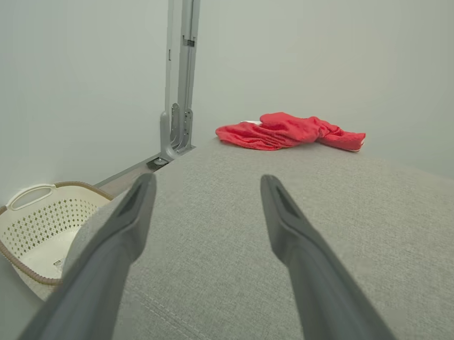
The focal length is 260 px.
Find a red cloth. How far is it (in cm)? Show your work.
Location: (284, 130)
Edge pixels: (290, 115), (290, 146)
Apparent span = 146 - 115 = 31 px
Real span: about 5.9 cm
Depth = focal length * real span / apparent span = 260 * 5.9 / 31 = 49.5 cm
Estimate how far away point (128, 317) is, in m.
0.239
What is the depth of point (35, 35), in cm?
52.9
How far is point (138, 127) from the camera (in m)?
0.886
